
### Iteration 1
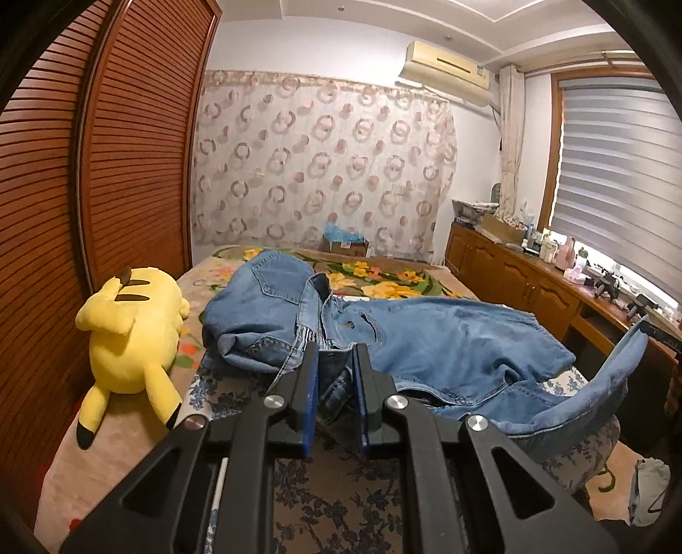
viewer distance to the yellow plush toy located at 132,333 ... 0.405 m
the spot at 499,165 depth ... 2.086 m
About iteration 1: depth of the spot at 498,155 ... 2.037 m

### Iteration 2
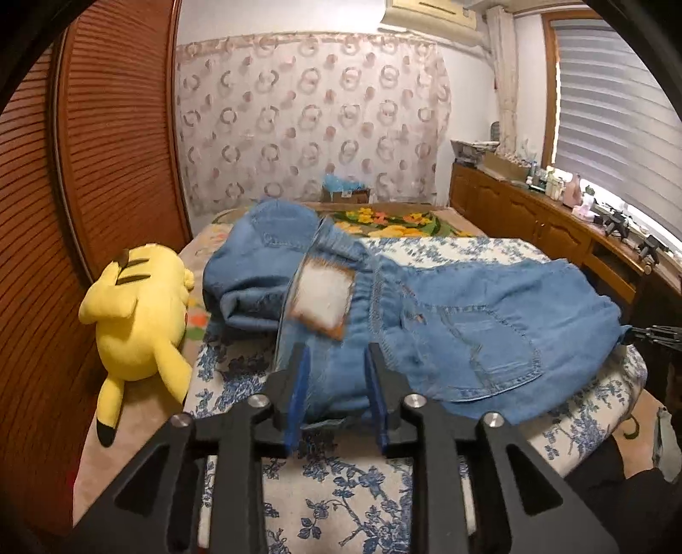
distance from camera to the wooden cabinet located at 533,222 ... 1.291 m

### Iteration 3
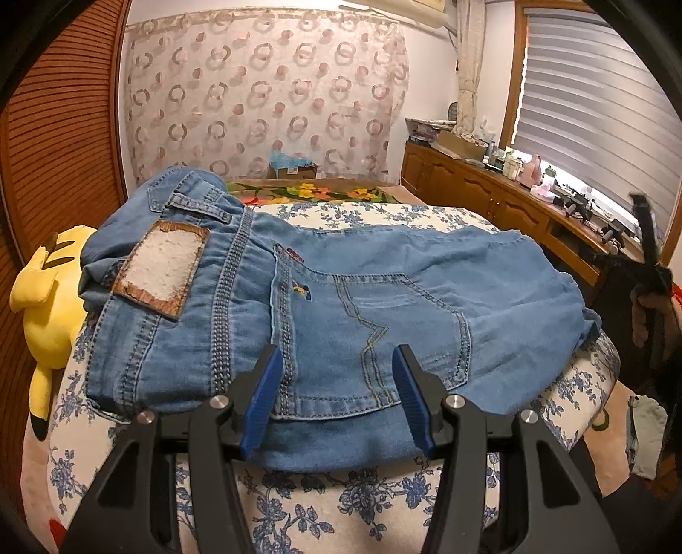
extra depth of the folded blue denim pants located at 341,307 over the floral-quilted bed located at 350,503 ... 0.103 m
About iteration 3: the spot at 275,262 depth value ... 0.207 m
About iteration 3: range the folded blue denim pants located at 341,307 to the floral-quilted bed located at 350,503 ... 0.151 m

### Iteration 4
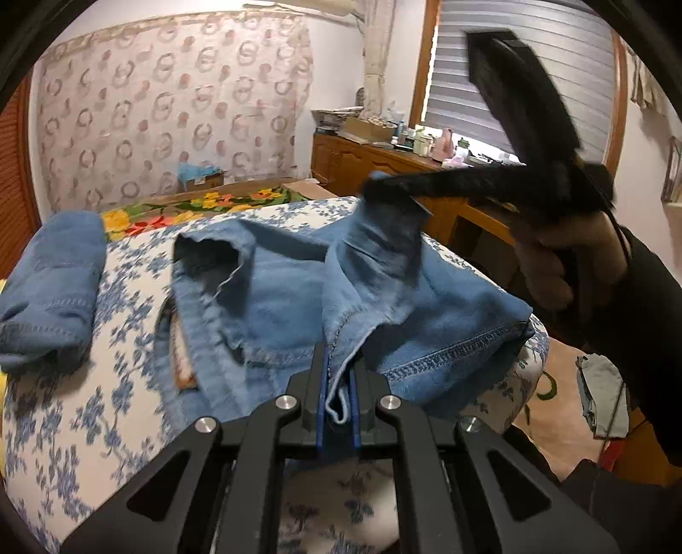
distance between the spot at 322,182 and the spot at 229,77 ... 1.244 m
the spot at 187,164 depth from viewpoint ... 1.610 m
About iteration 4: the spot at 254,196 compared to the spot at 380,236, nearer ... the spot at 380,236

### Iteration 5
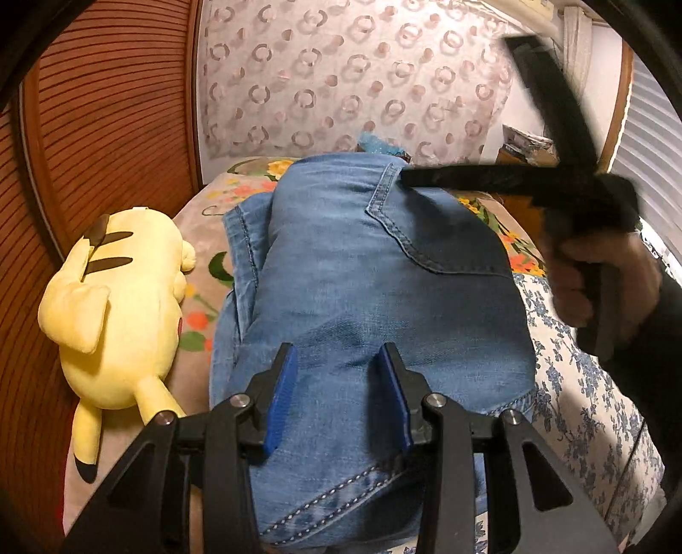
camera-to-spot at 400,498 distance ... 0.069 m
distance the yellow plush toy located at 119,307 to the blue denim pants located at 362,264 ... 0.350 m

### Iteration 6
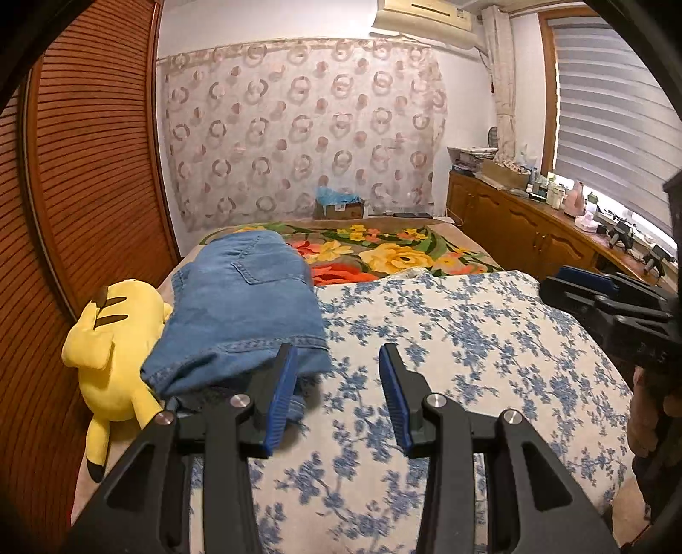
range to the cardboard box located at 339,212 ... 1.860 m
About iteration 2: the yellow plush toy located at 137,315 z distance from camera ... 0.397 m
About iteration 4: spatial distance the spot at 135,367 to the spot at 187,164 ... 1.989 m
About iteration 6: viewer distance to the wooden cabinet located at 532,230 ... 1.254 m
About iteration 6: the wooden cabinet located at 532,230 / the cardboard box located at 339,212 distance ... 1.332 m
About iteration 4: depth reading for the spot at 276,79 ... 1.569 m
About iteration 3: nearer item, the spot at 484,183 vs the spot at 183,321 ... the spot at 183,321
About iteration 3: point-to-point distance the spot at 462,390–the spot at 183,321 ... 0.188 m
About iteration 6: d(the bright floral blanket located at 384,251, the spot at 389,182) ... 1.111 m
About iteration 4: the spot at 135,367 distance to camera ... 0.177 m
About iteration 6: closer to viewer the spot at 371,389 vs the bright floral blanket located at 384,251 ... the spot at 371,389
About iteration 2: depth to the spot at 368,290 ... 0.244 m
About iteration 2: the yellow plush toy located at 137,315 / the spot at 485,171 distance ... 2.226 m
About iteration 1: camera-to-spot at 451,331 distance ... 0.407 m
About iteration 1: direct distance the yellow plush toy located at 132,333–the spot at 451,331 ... 0.608 m
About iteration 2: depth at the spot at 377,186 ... 2.121 m
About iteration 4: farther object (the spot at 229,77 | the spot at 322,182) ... the spot at 322,182
